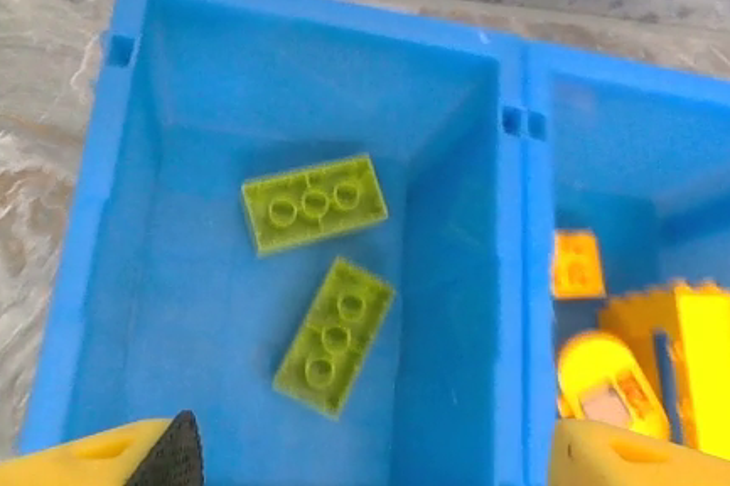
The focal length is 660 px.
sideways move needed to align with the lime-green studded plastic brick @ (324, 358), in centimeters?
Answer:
1.9 to the left
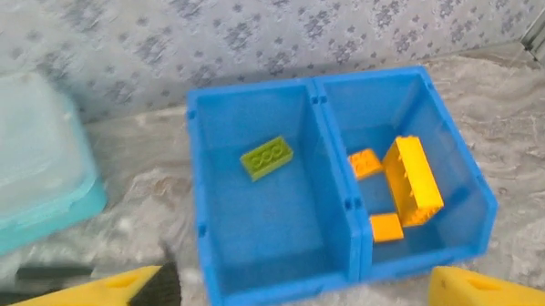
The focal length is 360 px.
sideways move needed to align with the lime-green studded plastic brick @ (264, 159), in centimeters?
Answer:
4.7 to the left
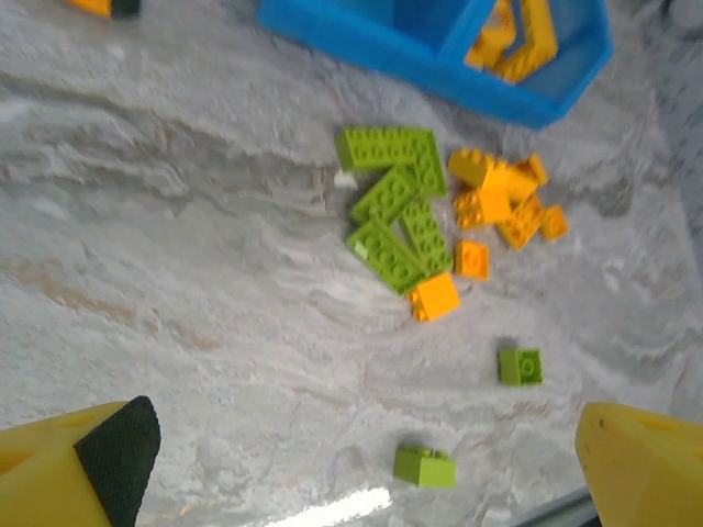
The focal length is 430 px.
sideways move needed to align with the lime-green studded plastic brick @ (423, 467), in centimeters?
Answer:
4.3 to the right
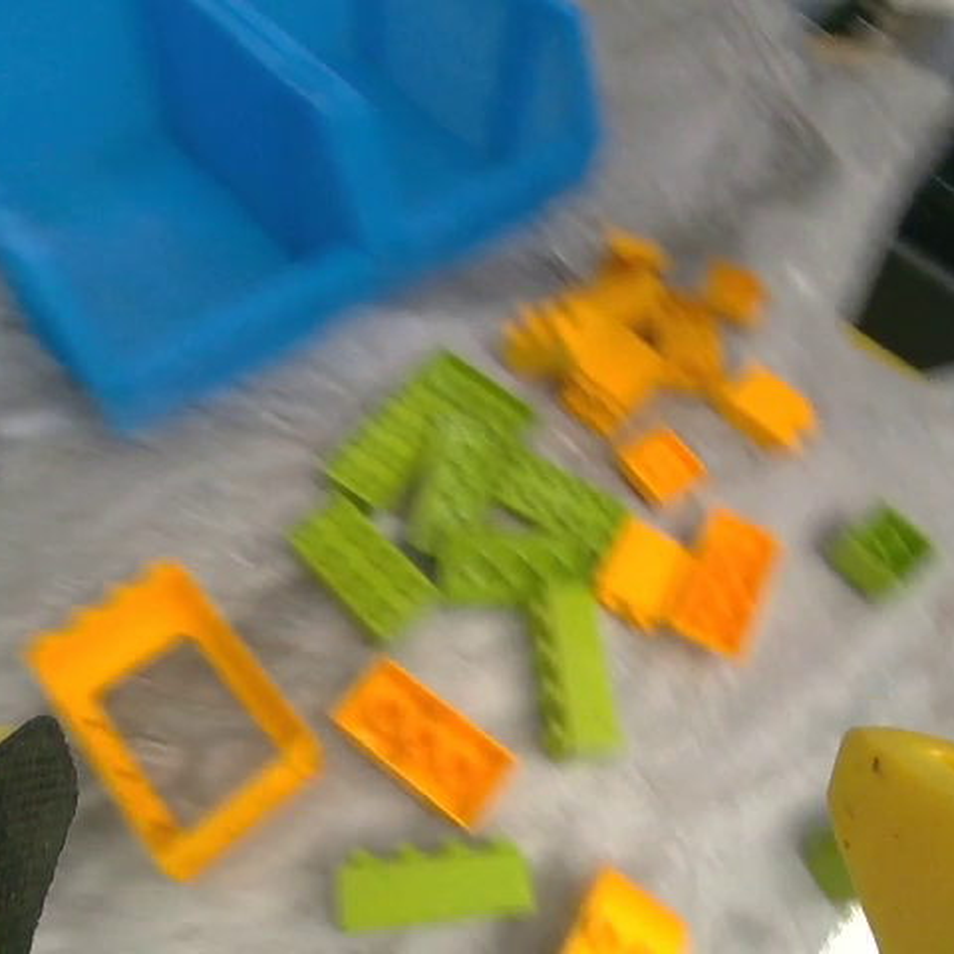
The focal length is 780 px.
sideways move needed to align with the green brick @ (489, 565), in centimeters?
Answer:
2.1 to the right
